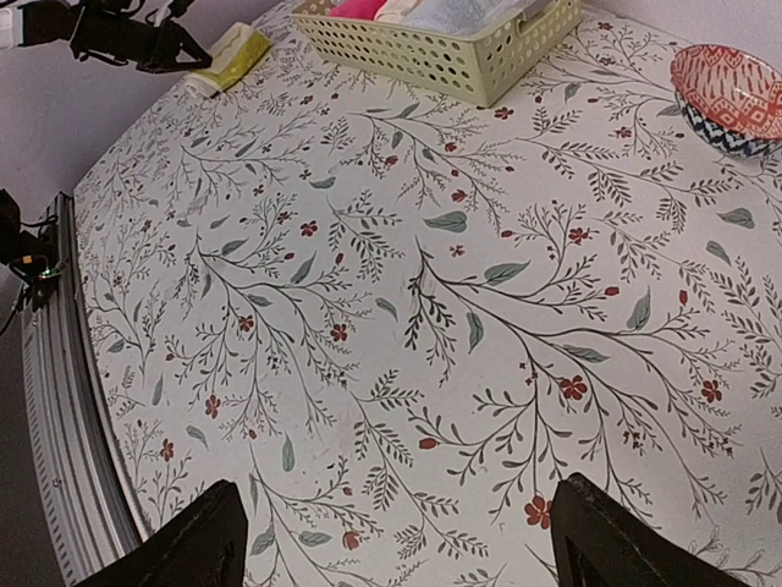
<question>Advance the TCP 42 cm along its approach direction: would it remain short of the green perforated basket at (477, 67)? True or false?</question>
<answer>False</answer>
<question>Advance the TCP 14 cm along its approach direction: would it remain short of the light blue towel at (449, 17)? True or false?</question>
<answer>True</answer>
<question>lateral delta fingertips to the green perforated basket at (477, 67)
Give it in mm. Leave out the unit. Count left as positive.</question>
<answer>-68</answer>
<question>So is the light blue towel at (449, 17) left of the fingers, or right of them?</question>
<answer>right</answer>
